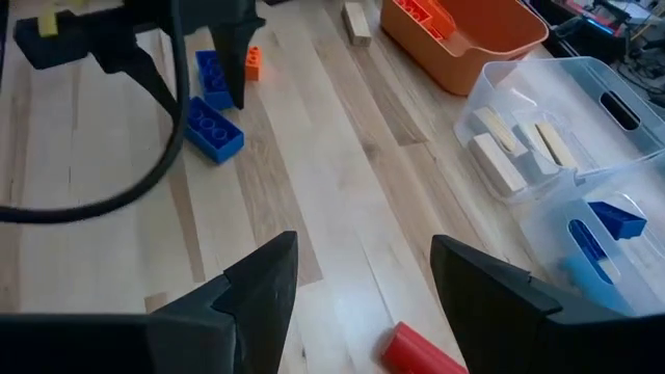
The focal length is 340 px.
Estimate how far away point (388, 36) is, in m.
0.486
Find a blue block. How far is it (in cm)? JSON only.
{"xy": [213, 134], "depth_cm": 31.1}
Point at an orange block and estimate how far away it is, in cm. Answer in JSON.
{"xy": [255, 73], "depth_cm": 37.7}
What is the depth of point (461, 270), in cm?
8.5
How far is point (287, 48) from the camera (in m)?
0.426
